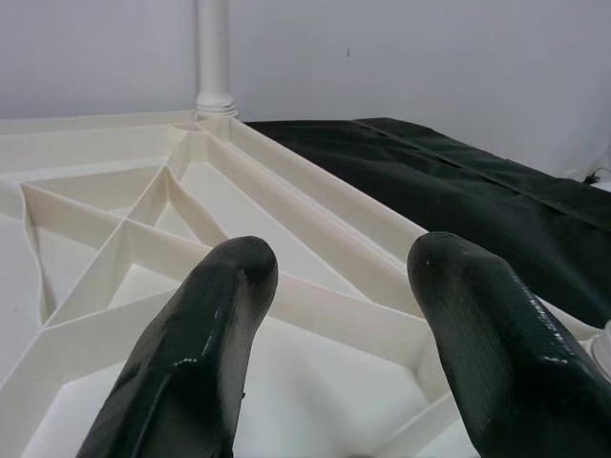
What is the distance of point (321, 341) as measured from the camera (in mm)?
203

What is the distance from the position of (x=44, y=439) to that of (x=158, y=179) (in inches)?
7.49

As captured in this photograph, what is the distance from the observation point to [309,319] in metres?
0.209

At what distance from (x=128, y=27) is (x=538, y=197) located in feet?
1.553

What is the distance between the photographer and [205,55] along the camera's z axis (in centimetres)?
47.4

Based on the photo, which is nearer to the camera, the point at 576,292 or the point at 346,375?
the point at 346,375

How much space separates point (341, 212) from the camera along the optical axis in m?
0.313

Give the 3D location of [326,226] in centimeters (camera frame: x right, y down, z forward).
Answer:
(1.3, -0.1, 28.0)

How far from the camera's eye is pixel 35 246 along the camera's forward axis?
0.764 ft

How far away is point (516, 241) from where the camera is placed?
11.74 inches

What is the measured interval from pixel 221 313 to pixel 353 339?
0.148 metres

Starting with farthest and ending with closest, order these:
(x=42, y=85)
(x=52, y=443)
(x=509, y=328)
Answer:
(x=42, y=85)
(x=52, y=443)
(x=509, y=328)

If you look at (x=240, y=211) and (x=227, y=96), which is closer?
(x=240, y=211)

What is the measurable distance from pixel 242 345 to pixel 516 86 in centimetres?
95.4

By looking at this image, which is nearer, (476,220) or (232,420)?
(232,420)

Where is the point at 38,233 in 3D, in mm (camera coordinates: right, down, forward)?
(-169, 3, 241)

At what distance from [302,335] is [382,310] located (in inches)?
1.76

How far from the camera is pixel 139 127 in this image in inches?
15.86

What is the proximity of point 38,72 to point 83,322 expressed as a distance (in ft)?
1.166

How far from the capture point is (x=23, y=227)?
0.231 m

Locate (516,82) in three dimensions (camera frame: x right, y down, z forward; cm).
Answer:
(45.4, -31.6, 83.3)

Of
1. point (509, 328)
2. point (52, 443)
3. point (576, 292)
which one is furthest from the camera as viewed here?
point (576, 292)

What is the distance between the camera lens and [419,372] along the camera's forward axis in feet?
0.600
